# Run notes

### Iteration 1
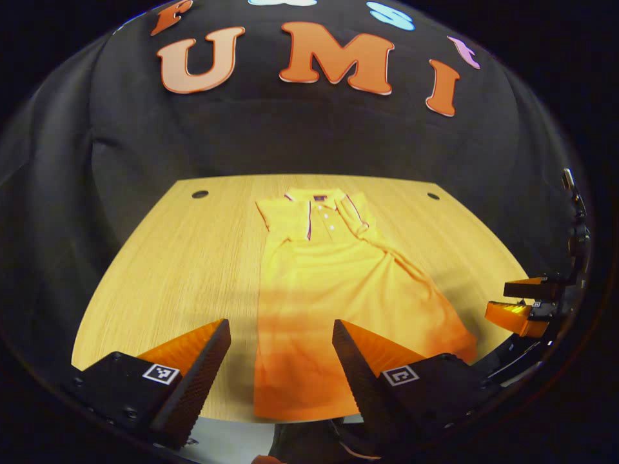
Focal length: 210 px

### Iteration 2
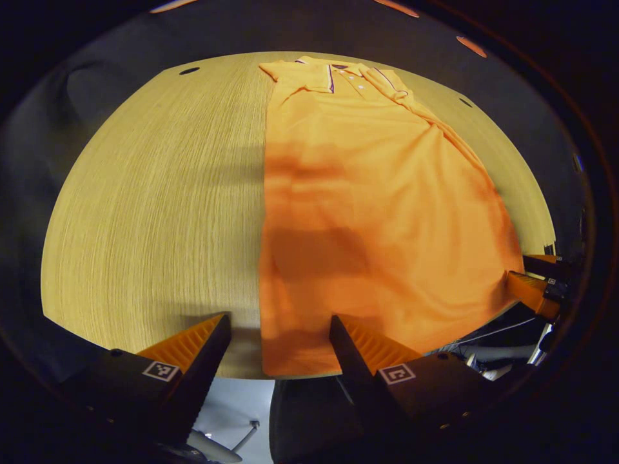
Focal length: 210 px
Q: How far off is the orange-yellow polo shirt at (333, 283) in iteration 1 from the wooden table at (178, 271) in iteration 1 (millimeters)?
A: 297 millimetres
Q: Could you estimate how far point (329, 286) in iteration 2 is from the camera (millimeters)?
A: 150 millimetres
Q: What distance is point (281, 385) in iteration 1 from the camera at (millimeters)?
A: 195 millimetres
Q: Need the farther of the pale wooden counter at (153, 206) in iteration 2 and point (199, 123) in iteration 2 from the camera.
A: point (199, 123) in iteration 2
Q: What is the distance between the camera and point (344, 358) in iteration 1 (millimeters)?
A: 109 millimetres
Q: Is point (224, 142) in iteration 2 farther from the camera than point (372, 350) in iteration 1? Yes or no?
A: yes
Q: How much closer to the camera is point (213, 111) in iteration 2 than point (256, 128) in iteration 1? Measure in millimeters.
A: 388 millimetres
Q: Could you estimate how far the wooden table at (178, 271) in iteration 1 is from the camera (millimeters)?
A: 339 millimetres
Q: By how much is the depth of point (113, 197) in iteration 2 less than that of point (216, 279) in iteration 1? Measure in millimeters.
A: 179 millimetres
